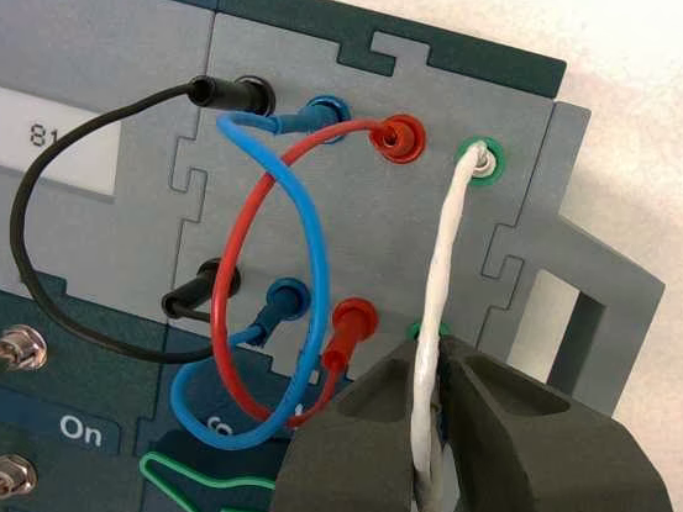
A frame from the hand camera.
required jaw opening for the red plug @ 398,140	0.014 m
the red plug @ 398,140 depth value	0.144 m
